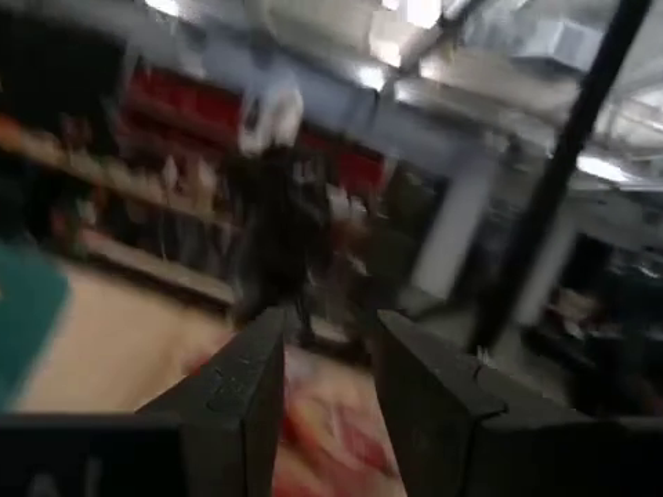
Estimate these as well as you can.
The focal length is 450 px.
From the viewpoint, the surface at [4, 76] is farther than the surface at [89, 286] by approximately 8.8 feet.
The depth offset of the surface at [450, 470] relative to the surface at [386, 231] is -13.6 feet.
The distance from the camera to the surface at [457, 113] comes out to 14.2 feet.
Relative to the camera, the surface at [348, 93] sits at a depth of 13.7 feet.
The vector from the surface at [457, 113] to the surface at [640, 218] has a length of 6.7 feet.
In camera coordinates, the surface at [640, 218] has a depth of 14.9 feet.
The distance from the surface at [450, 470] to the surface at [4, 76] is 14.5 feet.
